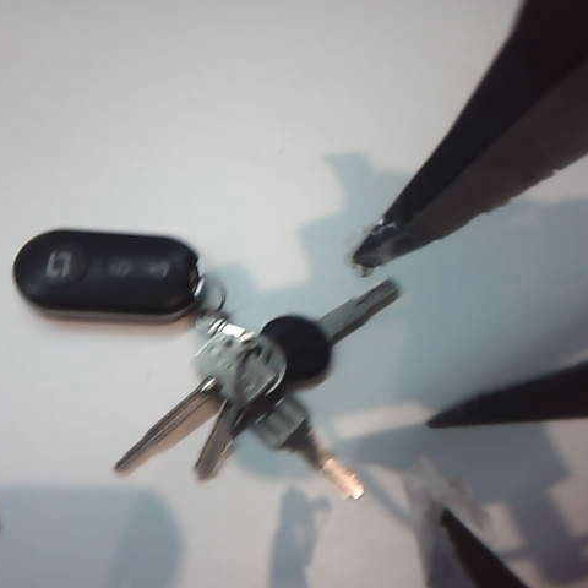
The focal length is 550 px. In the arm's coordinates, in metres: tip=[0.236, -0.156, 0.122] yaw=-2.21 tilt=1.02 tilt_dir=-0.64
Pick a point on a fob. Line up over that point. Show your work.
Fob: pixel (70, 272)
Going straight down, the gripper lands at: (219, 562)
Gap right in the image: about -0.058 m
Gap up in the image: about 0.091 m
Image right, in the arm's axes = (cos(yaw), sin(yaw)) = (cos(-2.21), sin(-2.21)) = (-0.597, -0.803)
Image up, in the arm's axes = (-sin(yaw), cos(yaw)) = (0.803, -0.597)
Move = gap right * image right + gap up * image up = -0.058 * (-0.597, -0.803) + 0.091 * (0.803, -0.597) = (0.108, -0.008) m
Goal = tip + move = (0.236, -0.156) + (0.108, -0.008) = (0.344, -0.164) m
Length of the move = sqrt(0.108^2 + (-0.008)^2) = 0.108 m
Lined up before the move (within 0.02 m)? 0.108 >= 0.02, so no
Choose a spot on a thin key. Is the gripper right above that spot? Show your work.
Thin key: pixel (206, 391)
Going straight down, the gripper lands at: (219, 562)
Gap right in the image: about -0.008 m
Gap up in the image: about 0.055 m
Image right, in the arm's axes = (cos(yaw), sin(yaw)) = (cos(-2.21), sin(-2.21)) = (-0.597, -0.803)
Image up, in the arm's axes = (-sin(yaw), cos(yaw)) = (0.803, -0.597)
Move = gap right * image right + gap up * image up = -0.008 * (-0.597, -0.803) + 0.055 * (0.803, -0.597) = (0.049, -0.026) m
Goal = tip + move = (0.236, -0.156) + (0.049, -0.026) = (0.285, -0.182) m
Length of the move = sqrt(0.049^2 + (-0.026)^2) = 0.055 m
Lined up (within 0.02 m)? 0.055 >= 0.02, so no
